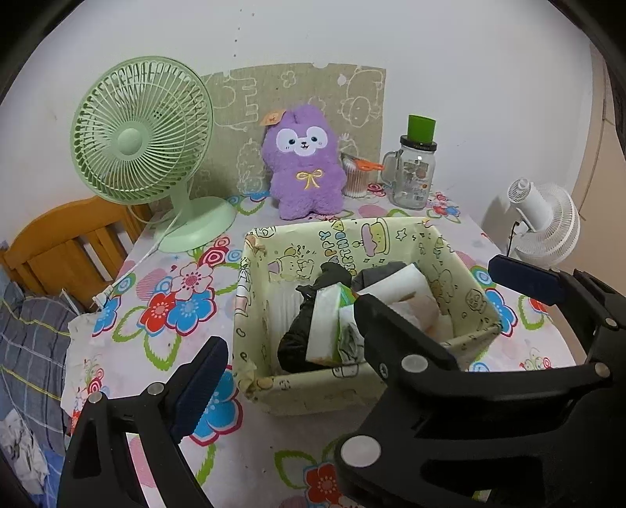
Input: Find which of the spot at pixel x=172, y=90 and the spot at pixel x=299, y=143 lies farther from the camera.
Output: The spot at pixel x=299, y=143
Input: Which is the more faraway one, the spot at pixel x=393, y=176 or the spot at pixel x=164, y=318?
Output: The spot at pixel x=393, y=176
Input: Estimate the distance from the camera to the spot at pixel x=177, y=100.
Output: Roughly 19.3 cm
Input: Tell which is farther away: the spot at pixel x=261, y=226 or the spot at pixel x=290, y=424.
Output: The spot at pixel x=261, y=226
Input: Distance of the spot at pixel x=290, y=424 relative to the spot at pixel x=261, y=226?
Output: Roughly 32.2 cm
